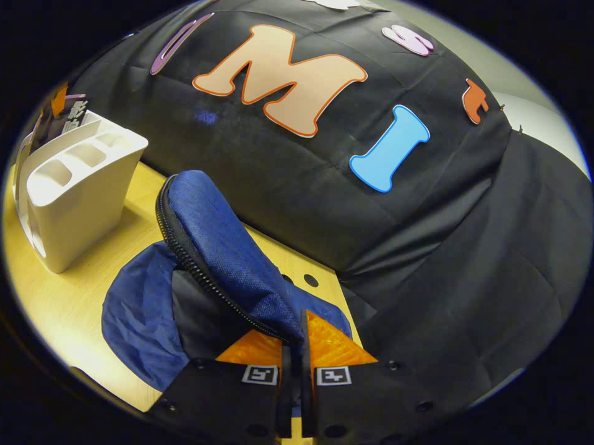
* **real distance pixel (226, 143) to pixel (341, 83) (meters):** 0.339
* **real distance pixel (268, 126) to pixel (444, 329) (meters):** 0.952
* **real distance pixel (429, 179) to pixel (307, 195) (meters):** 0.395
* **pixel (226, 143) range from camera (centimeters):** 43.9
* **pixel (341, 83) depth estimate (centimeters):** 36.6
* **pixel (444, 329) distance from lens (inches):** 19.0
